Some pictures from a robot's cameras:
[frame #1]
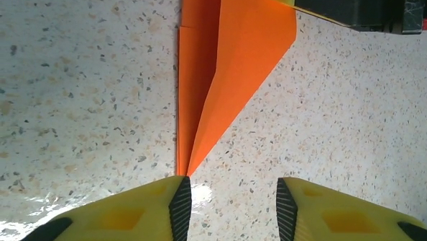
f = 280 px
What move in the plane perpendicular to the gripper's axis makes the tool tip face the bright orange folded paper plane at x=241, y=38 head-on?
0.004 meters right; 0.018 meters up
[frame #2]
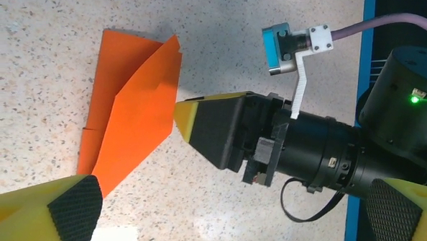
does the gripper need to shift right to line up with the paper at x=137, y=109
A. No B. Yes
A
